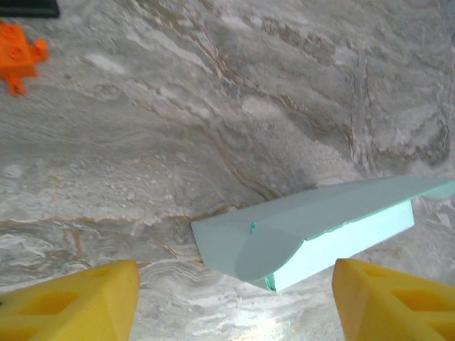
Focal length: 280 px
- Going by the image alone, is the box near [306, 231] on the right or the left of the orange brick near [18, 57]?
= right
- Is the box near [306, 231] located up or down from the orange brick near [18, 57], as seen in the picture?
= down
